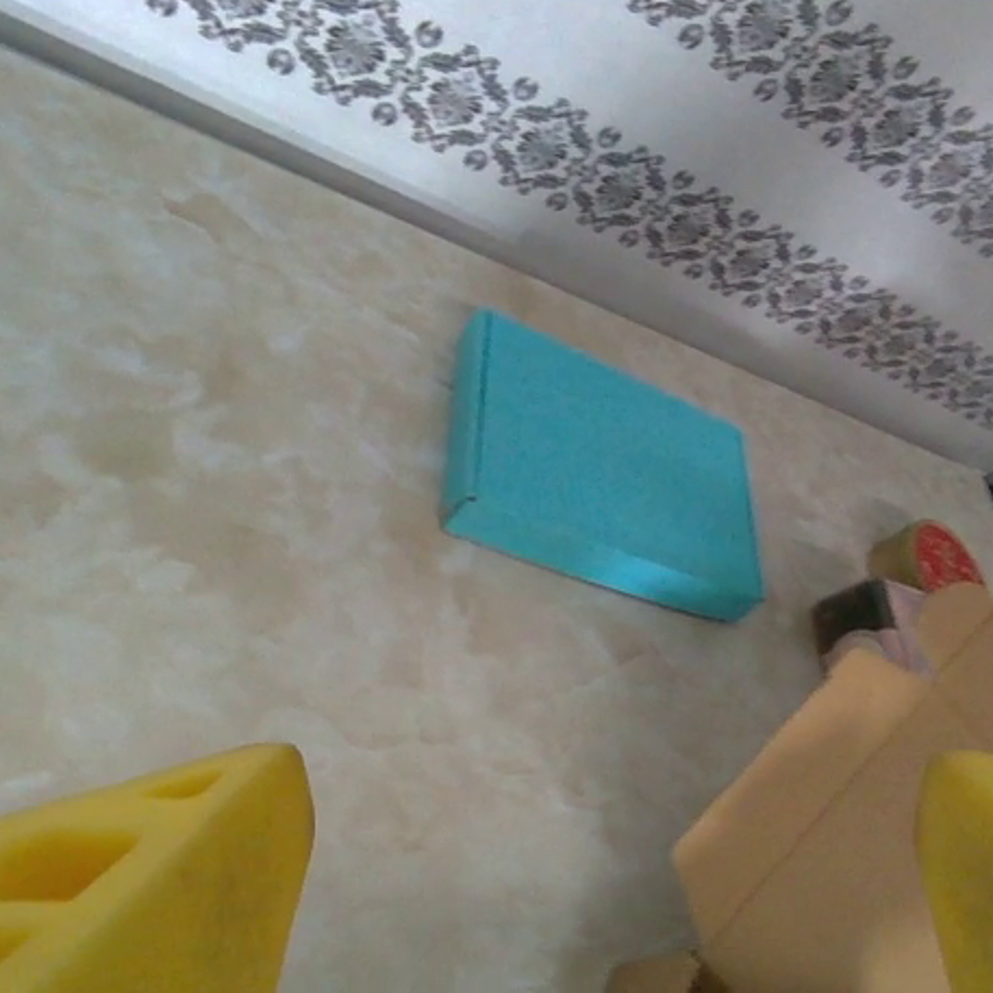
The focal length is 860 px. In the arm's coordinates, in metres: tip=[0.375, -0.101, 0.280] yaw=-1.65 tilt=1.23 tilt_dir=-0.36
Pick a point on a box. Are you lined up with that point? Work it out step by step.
Box: pixel (883, 820)
Going straight down, the gripper lands: below the image
Error right in the image ~ 0.237 m
Error up in the image ~ 0.073 m
Image right, in the arm's axes = (cos(yaw), sin(yaw)) = (cos(-1.65), sin(-1.65)) = (-0.079, -0.997)
Image up, in the arm's axes = (-sin(yaw), cos(yaw)) = (0.997, -0.079)
Move = error right * image right + error up * image up = 0.237 * (-0.079, -0.997) + 0.073 * (0.997, -0.079) = (0.054, -0.242) m
New position = tip + move = (0.375, -0.101) + (0.054, -0.242) = (0.429, -0.343) m
Length of the move = sqrt(0.054**2 + (-0.242)**2) = 0.248 m
Lined up (within 0.02 m)? 0.248 >= 0.02, so no
